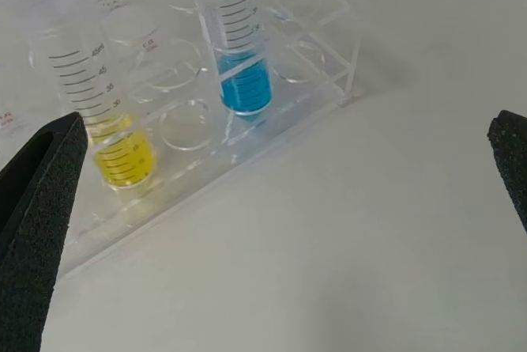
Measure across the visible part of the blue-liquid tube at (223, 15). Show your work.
True size ≈ 2.8 cm
Edge pixels: (201, 18), (260, 12)
Size in the image = √((260 - 201)² + (18 - 12)²) = 59 px
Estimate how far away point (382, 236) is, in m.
0.27
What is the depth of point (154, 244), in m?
0.27
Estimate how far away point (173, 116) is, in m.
0.32
